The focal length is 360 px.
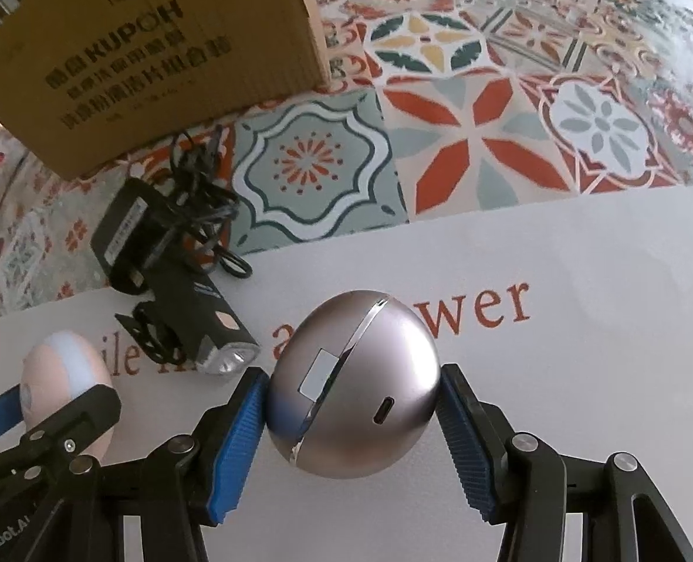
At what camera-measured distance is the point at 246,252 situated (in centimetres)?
17.7

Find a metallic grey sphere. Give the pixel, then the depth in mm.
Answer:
(354,384), 100 mm

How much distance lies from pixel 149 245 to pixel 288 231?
70 mm

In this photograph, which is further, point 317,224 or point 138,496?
point 317,224

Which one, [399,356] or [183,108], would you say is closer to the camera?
[399,356]

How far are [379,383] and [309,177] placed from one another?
12.3 centimetres

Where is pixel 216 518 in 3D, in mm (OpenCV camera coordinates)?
(-28, 50, 61)

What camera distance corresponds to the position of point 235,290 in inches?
6.74

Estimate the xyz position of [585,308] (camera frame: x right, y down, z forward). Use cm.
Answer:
(10.8, 1.3, 13.8)

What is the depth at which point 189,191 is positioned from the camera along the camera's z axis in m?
0.168

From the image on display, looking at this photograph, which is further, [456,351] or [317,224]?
[317,224]

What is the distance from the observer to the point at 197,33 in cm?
14.9

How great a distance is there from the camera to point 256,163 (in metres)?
0.196

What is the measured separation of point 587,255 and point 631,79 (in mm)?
174

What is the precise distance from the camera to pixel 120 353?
0.565 feet

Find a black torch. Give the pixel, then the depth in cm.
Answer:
[202, 329], 13.7 cm

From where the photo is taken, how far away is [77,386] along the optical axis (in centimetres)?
12.0

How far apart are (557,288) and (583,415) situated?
5.9 centimetres

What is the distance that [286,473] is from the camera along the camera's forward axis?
5.46 inches
